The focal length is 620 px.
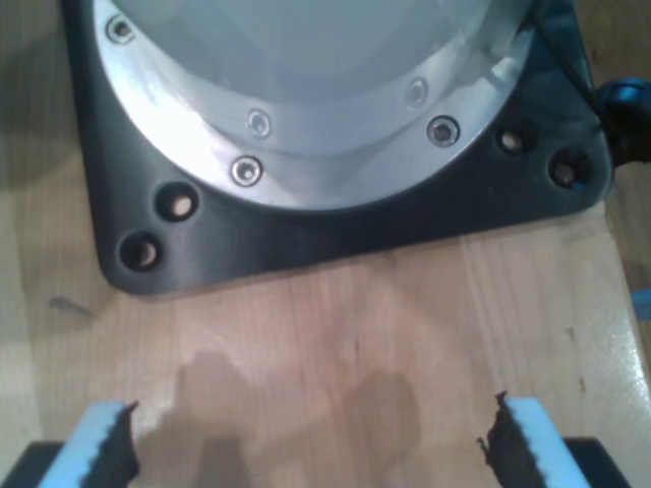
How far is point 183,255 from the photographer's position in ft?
0.580

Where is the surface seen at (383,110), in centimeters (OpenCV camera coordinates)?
(1.0, -2.5, 11.2)

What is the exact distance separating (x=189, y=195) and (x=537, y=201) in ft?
0.321

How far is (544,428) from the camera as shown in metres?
0.112

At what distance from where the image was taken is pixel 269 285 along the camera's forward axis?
179 millimetres

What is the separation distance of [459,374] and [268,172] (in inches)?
3.03

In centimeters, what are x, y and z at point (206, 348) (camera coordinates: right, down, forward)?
(-3.4, 2.8, 17.7)

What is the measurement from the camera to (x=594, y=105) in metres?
0.172

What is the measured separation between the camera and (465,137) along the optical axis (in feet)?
0.522

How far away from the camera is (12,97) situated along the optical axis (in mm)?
190

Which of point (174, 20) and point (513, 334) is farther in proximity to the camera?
point (513, 334)

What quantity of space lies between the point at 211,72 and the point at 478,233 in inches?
4.01

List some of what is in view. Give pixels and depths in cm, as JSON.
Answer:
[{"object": "black base plate", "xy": [337, 234], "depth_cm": 16.4}]

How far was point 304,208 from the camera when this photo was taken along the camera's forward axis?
0.160 meters

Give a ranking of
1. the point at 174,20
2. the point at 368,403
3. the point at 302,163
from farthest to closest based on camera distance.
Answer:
1. the point at 368,403
2. the point at 302,163
3. the point at 174,20

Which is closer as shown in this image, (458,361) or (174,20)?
(174,20)

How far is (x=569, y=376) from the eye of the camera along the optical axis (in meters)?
0.172

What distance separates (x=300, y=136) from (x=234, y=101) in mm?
17
